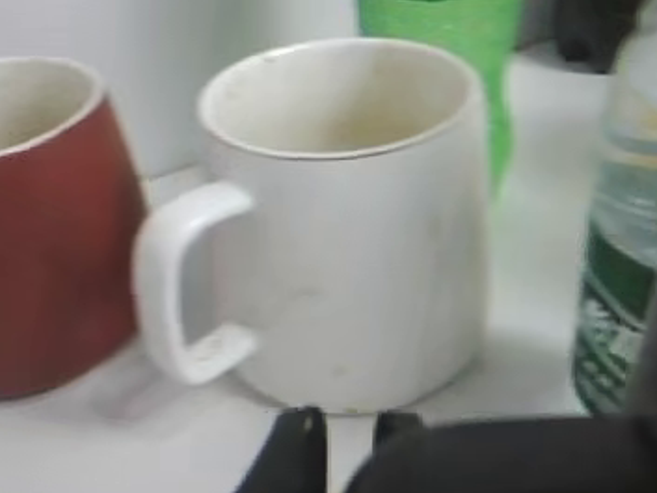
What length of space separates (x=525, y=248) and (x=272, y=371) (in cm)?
11.8

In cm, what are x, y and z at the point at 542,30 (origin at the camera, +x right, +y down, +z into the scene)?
(11.6, -11.7, 49.7)

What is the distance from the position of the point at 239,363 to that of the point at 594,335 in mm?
109

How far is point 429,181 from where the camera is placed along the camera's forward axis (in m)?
0.241

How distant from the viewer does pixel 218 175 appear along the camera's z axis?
0.819ft

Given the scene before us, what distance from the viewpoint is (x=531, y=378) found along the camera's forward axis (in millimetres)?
280

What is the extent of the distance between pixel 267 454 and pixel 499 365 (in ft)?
0.633

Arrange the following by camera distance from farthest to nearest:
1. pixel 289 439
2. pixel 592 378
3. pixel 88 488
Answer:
1. pixel 88 488
2. pixel 592 378
3. pixel 289 439

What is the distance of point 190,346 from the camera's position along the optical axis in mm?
261

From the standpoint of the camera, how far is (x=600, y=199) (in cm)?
20.8

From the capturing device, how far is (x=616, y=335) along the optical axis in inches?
8.48

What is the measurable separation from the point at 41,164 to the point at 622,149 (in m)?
0.155

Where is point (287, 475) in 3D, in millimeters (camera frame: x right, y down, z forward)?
(-4, 24, 97)

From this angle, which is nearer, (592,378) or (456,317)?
(592,378)

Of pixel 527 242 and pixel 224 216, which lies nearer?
pixel 224 216

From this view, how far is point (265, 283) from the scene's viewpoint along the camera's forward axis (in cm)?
25.5

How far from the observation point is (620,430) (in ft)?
0.254

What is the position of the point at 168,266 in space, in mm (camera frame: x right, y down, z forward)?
(-41, 5, 232)

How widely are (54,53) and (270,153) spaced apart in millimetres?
166

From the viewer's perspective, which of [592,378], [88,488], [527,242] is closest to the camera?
[592,378]

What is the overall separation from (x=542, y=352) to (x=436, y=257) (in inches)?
2.40

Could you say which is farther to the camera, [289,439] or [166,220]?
[166,220]

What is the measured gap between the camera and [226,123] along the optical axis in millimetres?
270
